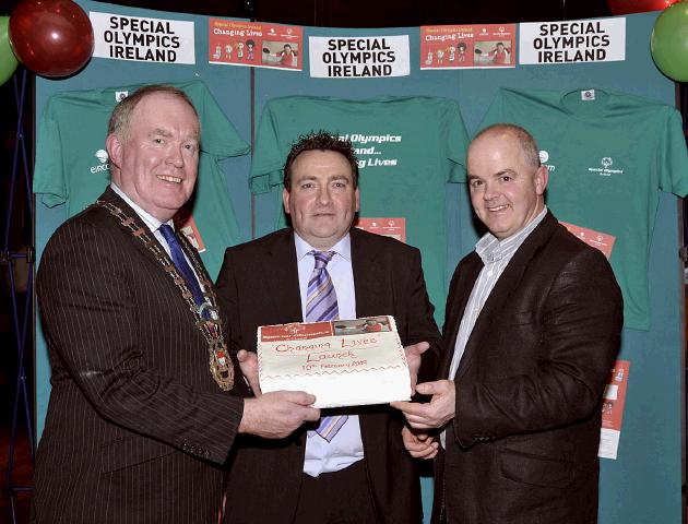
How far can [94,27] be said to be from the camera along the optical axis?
4375 millimetres

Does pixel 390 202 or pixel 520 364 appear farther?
pixel 390 202

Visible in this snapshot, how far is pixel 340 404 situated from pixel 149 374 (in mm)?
630

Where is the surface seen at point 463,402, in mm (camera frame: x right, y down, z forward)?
(418, 491, 2271)

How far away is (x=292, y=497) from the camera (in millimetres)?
2646

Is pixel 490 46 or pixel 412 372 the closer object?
pixel 412 372

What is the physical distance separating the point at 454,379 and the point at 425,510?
2.43 meters

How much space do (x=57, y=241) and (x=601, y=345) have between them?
74.1 inches

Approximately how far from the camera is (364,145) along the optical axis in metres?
4.59

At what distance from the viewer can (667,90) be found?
4582 millimetres

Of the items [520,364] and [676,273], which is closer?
[520,364]

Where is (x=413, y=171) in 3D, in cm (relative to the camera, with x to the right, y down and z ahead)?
(49, -64, 458)

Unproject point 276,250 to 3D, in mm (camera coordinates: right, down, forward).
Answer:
(-314, -54, 3039)

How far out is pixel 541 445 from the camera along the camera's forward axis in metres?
2.35

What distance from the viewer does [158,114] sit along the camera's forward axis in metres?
2.38

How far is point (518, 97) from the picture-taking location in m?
4.56

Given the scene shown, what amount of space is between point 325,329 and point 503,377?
0.68 meters

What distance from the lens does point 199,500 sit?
7.37 feet

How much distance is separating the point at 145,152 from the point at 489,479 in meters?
1.73

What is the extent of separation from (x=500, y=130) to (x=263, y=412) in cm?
146

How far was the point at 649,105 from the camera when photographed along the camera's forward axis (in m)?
4.47
